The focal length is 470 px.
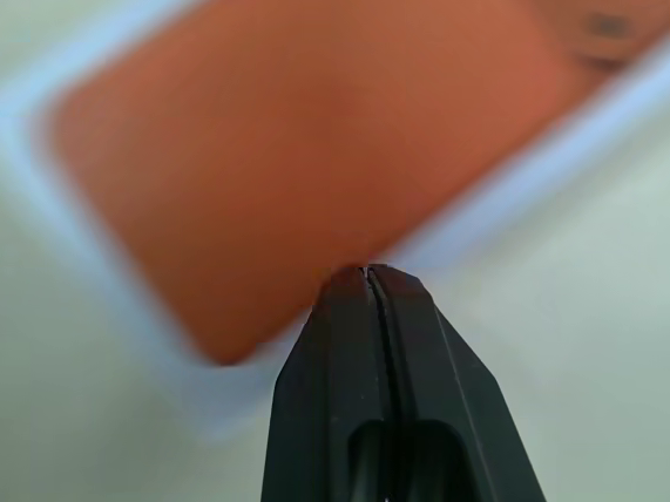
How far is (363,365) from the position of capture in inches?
2.54

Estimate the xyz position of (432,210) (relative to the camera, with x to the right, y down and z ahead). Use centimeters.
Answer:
(2.1, -0.9, 10.3)

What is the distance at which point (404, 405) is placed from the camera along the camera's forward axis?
0.199ft

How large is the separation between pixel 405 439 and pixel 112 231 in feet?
0.256

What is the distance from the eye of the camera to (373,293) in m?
0.081

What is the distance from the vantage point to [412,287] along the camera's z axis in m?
0.081

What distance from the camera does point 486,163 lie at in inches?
4.11

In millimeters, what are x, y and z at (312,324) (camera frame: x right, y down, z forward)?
(-4, 12, 74)

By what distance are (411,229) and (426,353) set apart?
0.041 meters

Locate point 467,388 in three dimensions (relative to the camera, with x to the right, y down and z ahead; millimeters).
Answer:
(18, 19, 64)

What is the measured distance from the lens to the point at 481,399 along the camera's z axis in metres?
0.063

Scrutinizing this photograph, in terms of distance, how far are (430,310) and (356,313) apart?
0.47 inches

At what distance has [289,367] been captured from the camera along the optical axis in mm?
68

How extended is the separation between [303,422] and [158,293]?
0.055 m

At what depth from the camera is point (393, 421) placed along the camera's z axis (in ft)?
0.200

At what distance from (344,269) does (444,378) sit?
3.5cm

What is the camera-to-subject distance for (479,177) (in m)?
0.104
